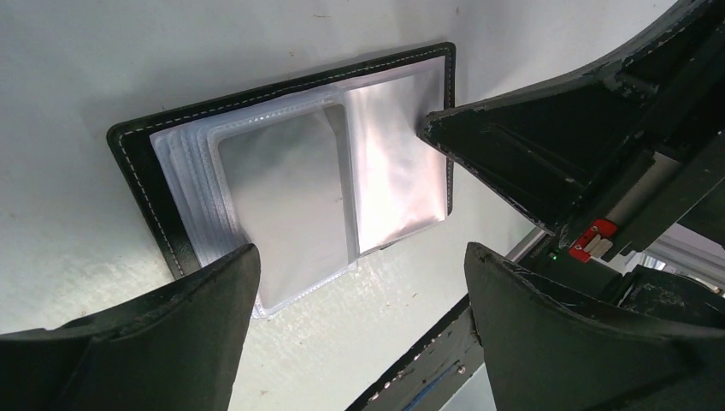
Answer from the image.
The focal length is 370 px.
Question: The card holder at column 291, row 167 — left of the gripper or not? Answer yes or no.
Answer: yes

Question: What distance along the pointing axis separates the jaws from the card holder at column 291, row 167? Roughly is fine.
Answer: 1 inch

